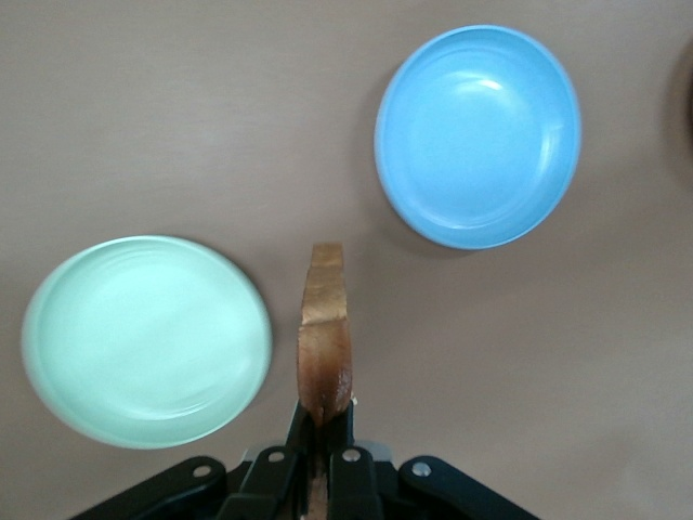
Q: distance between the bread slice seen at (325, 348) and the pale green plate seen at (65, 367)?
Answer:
About 34.9 cm apart.
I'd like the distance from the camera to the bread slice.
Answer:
Its depth is about 13.4 cm.
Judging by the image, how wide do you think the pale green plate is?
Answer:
I'd put it at 21.1 cm.
